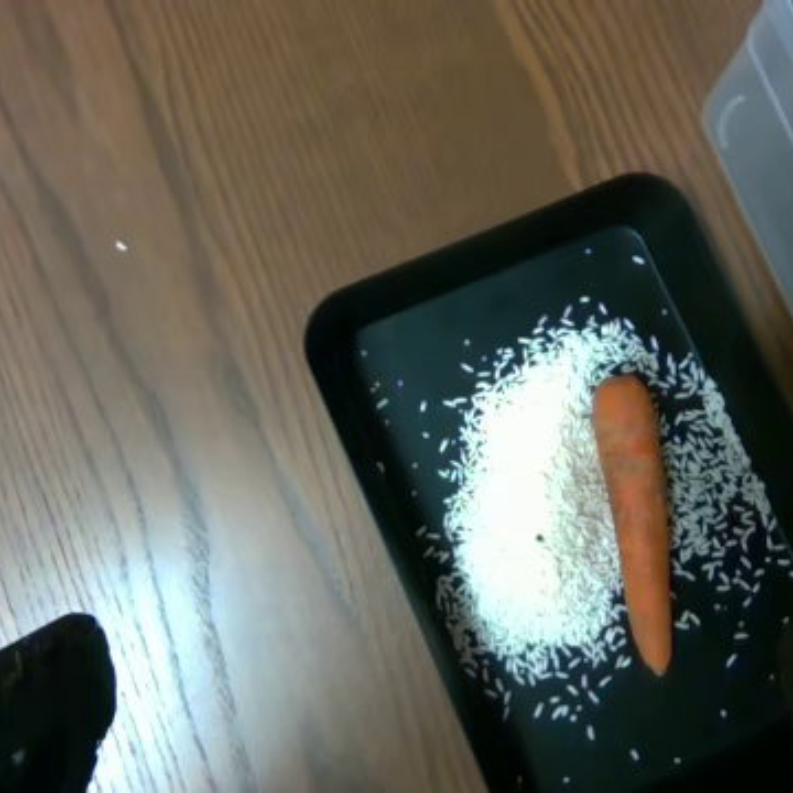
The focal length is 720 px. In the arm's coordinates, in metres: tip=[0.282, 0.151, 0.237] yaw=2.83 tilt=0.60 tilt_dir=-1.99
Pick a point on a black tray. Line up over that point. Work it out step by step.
Black tray: at (446, 307)
Going straight down, the gripper lands at: (402, 543)
Offset right in the image ≈ 0.019 m
Offset up in the image ≈ 0.114 m
Image right, in the arm's axes = (cos(yaw), sin(yaw)) = (cos(2.83), sin(2.83)) = (-0.952, 0.307)
Image up, in the arm's axes = (-sin(yaw), cos(yaw)) = (-0.307, -0.952)
Move = offset right × image right + offset up × image up = 0.019 × (-0.952, 0.307) + 0.114 × (-0.307, -0.952) = (-0.053, -0.103) m
Goal = tip + move = (0.282, 0.151) + (-0.053, -0.103) = (0.229, 0.048) m
Distance to move = √((-0.053)² + (-0.103)²) = 0.116 m
Lined up already (within 0.02 m)? 0.116 ≥ 0.02, so no
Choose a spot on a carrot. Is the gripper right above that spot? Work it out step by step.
Carrot: at (626, 421)
Going straight down, the gripper lands at: (402, 543)
Offset right in the image ≈ 0.100 m
Offset up in the image ≈ 0.056 m
Image right, in the arm's axes = (cos(yaw), sin(yaw)) = (cos(2.83), sin(2.83)) = (-0.952, 0.307)
Image up, in the arm's axes = (-sin(yaw), cos(yaw)) = (-0.307, -0.952)
Move = offset right × image right + offset up × image up = 0.100 × (-0.952, 0.307) + 0.056 × (-0.307, -0.952) = (-0.112, -0.023) m
Goal = tip + move = (0.282, 0.151) + (-0.112, -0.023) = (0.170, 0.128) m
Distance to move = √((-0.112)² + (-0.023)²) = 0.114 m
Lined up (within 0.02 m)? 0.114 ≥ 0.02, so no
